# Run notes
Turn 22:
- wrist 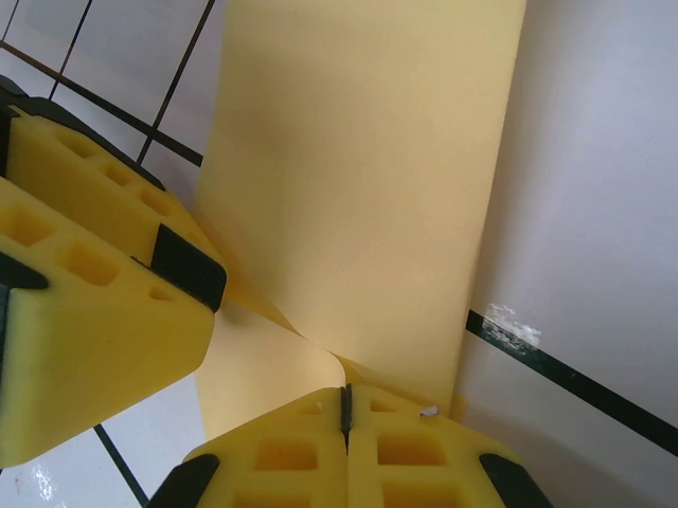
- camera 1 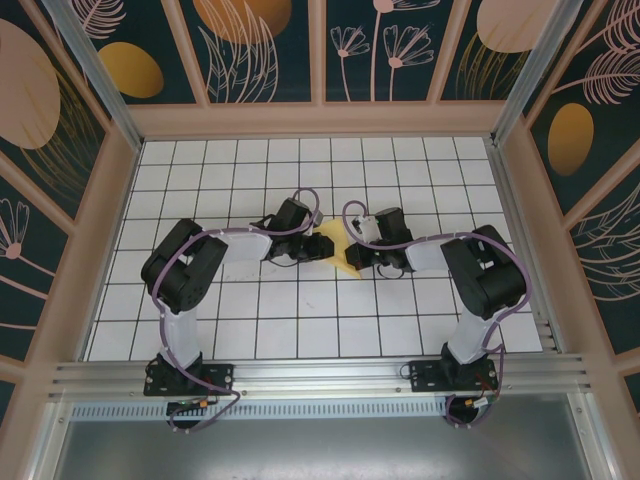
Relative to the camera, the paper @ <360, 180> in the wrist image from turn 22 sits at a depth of 0.101 meters.
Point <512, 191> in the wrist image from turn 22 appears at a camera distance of 0.087 meters.
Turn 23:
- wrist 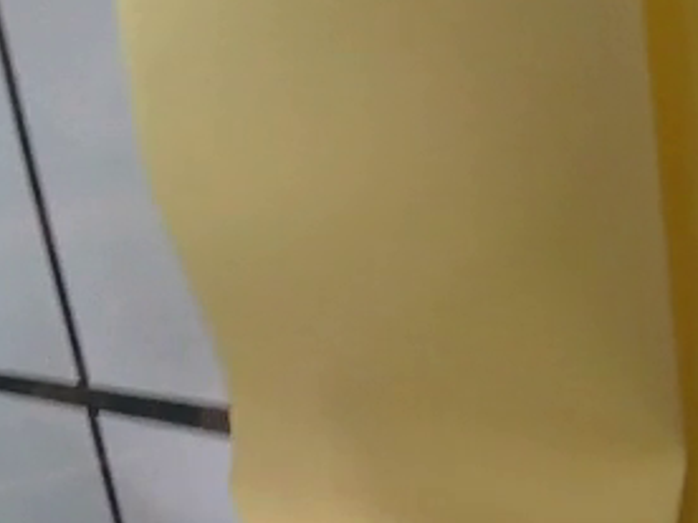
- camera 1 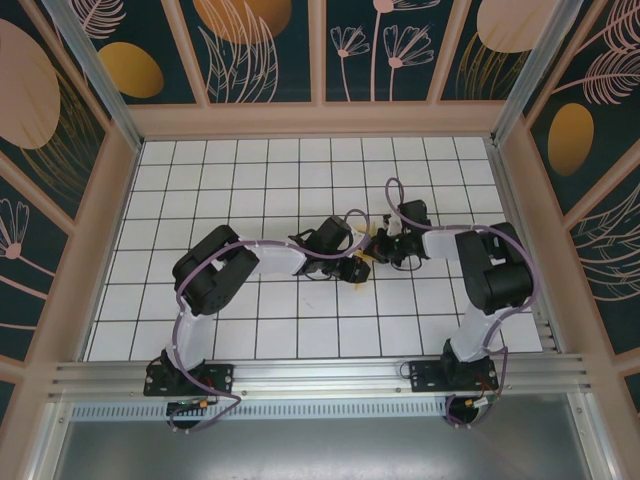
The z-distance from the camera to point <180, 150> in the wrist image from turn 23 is 0.104 meters.
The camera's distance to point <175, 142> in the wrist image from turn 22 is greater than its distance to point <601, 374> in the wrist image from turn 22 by 0.077 meters.
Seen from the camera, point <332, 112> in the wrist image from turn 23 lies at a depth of 0.085 meters.
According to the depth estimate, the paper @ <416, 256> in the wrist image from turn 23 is 0.080 meters from the camera.
